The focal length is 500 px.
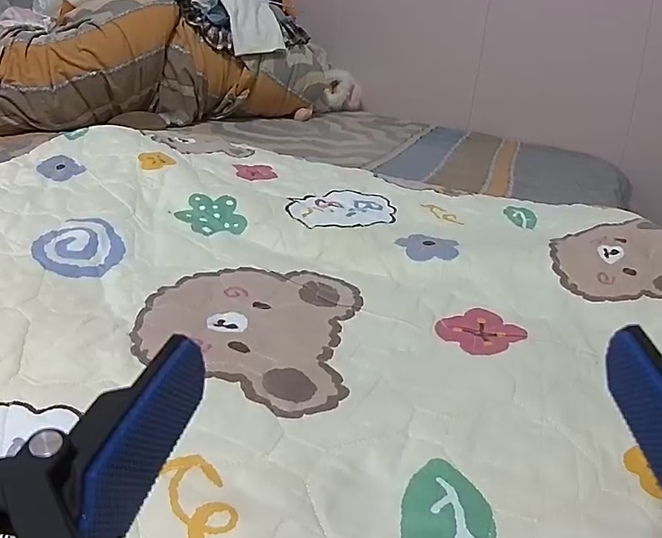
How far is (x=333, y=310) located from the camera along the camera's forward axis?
1.560ft

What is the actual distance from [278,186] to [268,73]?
84.7 centimetres

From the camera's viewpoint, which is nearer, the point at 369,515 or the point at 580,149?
the point at 369,515

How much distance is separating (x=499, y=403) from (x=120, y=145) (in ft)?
2.21

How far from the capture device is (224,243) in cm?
59.0

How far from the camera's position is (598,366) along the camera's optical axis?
405 mm

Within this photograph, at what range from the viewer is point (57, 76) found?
109.6 cm

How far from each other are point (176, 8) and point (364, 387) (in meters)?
1.33

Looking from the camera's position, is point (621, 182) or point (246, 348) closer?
point (246, 348)

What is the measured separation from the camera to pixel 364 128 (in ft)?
5.35

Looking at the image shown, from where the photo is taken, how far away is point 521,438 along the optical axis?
0.32m

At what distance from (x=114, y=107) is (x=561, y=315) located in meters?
1.23

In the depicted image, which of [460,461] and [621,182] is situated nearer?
[460,461]

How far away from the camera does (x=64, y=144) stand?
0.72 meters

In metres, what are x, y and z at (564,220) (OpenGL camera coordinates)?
(0.368, 0.071, -0.734)

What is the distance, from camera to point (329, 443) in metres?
0.30

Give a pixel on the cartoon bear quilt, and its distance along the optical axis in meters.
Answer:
[323,295], 0.499 meters

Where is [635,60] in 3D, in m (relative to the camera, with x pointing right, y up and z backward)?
(1.070, 0.721, -1.427)
